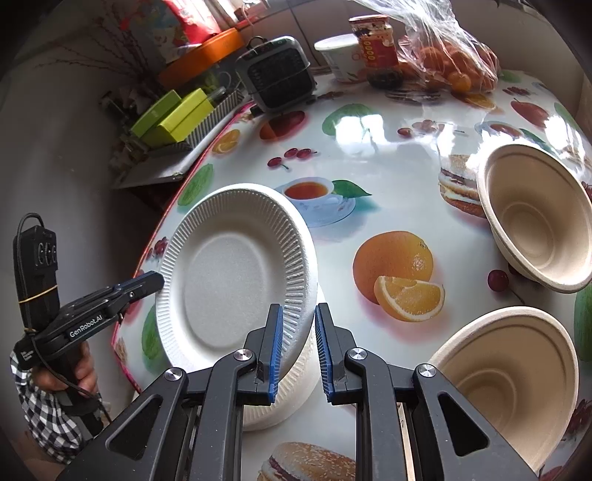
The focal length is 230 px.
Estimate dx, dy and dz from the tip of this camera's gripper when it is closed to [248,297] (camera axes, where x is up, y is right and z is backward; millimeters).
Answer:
(3, -35, -31)

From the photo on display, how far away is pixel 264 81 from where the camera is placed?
0.991ft

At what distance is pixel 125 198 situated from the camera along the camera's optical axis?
34.53 inches

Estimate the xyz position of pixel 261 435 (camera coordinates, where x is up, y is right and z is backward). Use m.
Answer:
(-0.150, -0.027, -0.140)

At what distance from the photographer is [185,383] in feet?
0.207

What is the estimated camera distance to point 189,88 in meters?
0.518

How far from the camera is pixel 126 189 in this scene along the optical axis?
0.872 metres

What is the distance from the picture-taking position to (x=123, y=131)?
67.2 cm

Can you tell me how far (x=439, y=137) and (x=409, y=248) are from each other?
0.509 ft

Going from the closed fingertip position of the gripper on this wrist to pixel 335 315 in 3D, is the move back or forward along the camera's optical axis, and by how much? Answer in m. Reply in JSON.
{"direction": "forward", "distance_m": 0.040}

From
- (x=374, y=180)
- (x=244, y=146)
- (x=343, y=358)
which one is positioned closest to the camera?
(x=343, y=358)

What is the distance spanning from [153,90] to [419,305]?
104.1cm

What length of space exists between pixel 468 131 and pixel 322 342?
0.290 m

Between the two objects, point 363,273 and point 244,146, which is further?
point 244,146

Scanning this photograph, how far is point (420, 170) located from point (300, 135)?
0.588ft

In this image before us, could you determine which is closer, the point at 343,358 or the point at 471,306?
the point at 343,358

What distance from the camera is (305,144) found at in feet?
0.927

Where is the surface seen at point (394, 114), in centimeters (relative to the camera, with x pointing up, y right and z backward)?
(18.7, 13.5, -24.8)

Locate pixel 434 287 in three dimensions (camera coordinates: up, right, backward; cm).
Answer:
(-2.7, 10.3, -14.5)

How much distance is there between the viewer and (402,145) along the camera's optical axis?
0.217 m

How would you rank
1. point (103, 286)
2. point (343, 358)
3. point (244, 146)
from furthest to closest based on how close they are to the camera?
1. point (103, 286)
2. point (244, 146)
3. point (343, 358)

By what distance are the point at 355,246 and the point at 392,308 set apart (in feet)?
0.200

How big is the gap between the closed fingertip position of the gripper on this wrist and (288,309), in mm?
12

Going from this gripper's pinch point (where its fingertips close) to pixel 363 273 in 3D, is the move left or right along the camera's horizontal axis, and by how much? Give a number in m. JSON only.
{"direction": "right", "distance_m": 0.053}

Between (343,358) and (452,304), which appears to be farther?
(452,304)

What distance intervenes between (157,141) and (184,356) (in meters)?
0.629

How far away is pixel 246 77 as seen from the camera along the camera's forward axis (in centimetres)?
29.1
